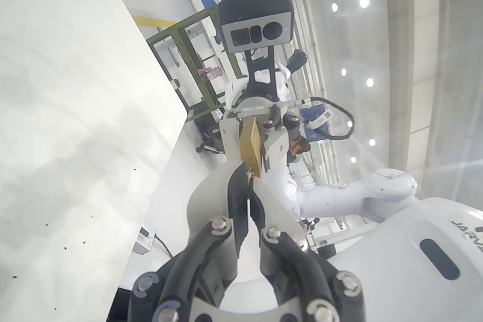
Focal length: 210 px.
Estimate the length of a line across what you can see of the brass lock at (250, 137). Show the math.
True span ≈ 3.8 cm
Opposite edges: (250, 119), (250, 171)
Apparent span = 171 - 119 = 52 px
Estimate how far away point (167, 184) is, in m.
1.51
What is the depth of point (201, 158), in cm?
232.9
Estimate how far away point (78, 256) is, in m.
0.20
